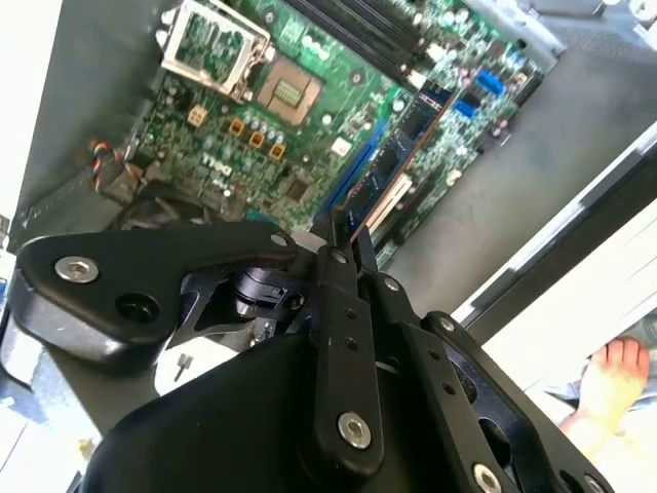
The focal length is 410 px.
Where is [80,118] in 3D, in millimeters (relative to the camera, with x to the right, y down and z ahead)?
(-141, -72, 229)

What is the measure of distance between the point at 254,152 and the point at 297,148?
0.037 metres

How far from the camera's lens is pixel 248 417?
0.066m

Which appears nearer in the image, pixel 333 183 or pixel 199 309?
pixel 199 309

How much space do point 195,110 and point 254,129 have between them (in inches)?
1.85

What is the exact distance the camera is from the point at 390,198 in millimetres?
345

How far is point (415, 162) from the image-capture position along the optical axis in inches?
13.57

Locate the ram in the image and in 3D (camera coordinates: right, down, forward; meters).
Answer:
(399,158), at (0.024, -0.029, 0.137)

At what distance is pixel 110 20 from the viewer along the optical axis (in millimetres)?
202

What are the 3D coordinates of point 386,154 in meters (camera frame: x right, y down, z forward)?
(0.021, -0.033, 0.145)

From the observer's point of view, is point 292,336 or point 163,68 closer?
point 292,336

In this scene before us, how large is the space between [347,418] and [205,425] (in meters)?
0.022

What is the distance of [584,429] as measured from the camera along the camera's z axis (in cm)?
70.3

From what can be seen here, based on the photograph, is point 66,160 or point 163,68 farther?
point 163,68

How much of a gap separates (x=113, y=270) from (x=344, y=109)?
0.908ft

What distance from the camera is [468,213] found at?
12.53 inches

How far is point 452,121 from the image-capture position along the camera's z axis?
1.069 feet

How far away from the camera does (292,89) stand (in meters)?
0.314
